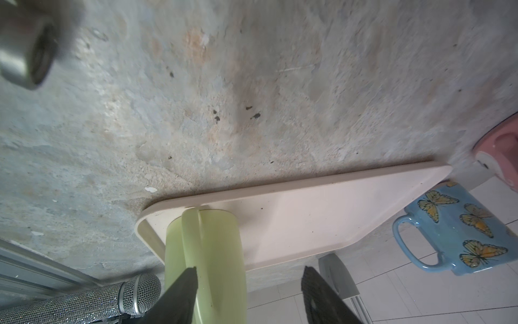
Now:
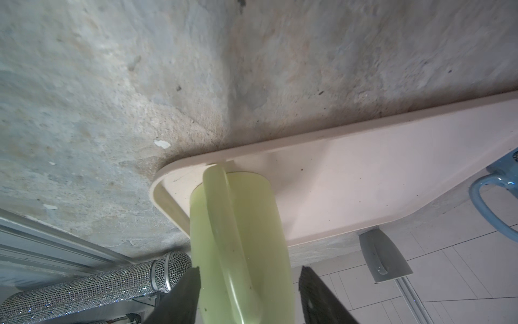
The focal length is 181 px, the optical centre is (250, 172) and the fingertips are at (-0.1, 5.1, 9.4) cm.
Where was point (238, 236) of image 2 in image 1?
[205, 260]
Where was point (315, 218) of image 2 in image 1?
[277, 244]
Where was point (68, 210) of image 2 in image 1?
[52, 236]
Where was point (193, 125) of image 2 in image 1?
[177, 178]
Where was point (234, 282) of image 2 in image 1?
[199, 299]
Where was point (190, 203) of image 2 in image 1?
[167, 232]
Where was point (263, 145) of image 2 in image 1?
[230, 193]
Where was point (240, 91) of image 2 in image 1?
[214, 160]
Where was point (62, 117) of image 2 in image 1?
[76, 172]
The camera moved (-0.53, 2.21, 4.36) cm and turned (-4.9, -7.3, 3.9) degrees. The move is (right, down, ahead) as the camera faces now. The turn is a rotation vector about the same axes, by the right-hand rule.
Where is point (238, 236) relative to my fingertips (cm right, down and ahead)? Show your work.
Same point in image 1: (205, 260)
Lens distortion: small, but non-square pixels can throw off triangulation
Estimated depth: about 10.3 cm
Right of the camera: about -0.7 cm
Down from the camera: about 3.4 cm
From the fingertips = (right, down, depth) - fingertips = (-0.7, 3.4, 10.3) - (-0.1, 5.1, 9.4) = (-0.6, -1.7, 0.9) cm
Is that point where the fingertips would close? no
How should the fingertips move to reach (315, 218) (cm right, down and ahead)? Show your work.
Same point in image 1: (277, 244)
Lens distortion: small
With the camera's turn undone = (277, 244) rotated by (4.9, 7.3, -3.9) degrees = (304, 226)
Parallax in x = 304 - 315 = -11 px
Pixels from centre = 304 - 250 = 54 px
Depth = (focal length * move right - pixels from centre * move ahead) / parallax = (181 * (-0.53) - 54 * 4.36) / (-11) = (-95.93 - 235.44) / (-11) = -331.37 / (-11) = 30.1 cm
Right of the camera: about 10.9 cm
Down from the camera: about 7.2 cm
From the fingertips = (right, down, depth) - fingertips = (10.9, 7.2, 30.1) - (-0.1, 5.1, 9.4) = (11.0, 2.1, 20.7) cm
Is that point where the fingertips would close? no
